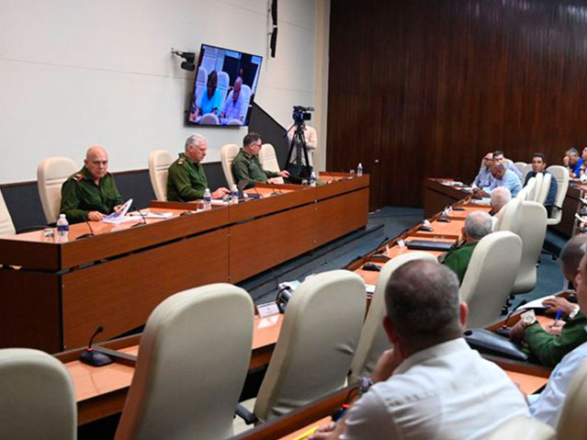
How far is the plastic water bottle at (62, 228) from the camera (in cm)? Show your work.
Endpoints: (62, 214), (62, 242)
Real size ≈ 16.4 cm
Size in pixels = 242 - 214 = 28 px
Focal length ≈ 750 px
Distance = focal length × real size / size in pixels = 750 × 16.4 / 28 = 439.3 cm
